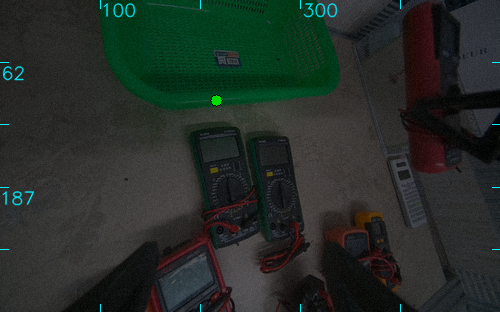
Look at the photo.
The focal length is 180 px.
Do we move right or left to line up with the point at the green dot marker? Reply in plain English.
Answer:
I'm going with left.
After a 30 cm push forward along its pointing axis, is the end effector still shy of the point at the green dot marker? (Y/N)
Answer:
N
